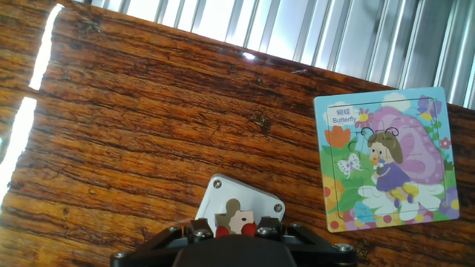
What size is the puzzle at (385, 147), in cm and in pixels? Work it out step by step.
Physical span: about 14.7 cm
Endpoints: (379, 92), (394, 226)
Span in pixels = sqrt((394 - 379)^2 + (226 - 92)^2) = 135 px
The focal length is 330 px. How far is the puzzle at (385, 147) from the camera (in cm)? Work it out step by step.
Depth = focal length * physical span / span in pixels = 330 * 14.7 / 135 = 35.9 cm
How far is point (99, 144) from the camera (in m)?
0.357
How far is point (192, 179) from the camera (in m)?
0.360
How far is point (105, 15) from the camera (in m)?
0.365
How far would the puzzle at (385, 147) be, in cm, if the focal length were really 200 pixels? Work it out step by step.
Depth = focal length * physical span / span in pixels = 200 * 14.7 / 135 = 21.8 cm
